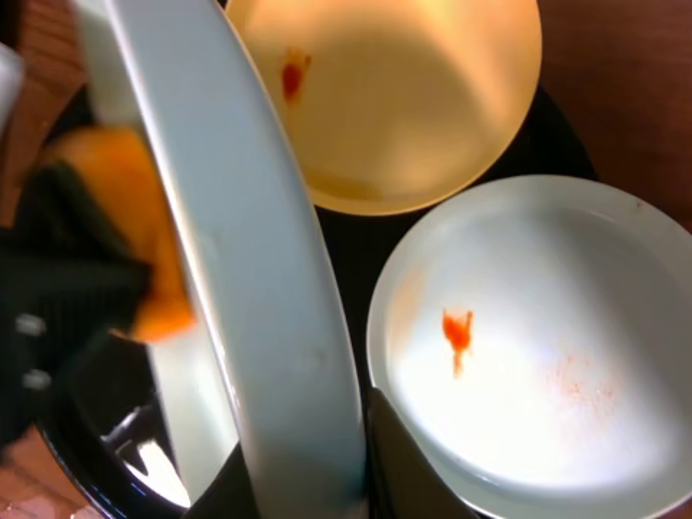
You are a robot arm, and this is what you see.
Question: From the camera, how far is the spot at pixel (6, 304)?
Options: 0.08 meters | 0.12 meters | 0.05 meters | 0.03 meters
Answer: 0.12 meters

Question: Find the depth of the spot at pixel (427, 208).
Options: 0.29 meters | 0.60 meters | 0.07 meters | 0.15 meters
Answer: 0.29 meters

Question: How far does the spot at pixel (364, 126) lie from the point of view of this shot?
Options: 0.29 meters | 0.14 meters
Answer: 0.29 meters

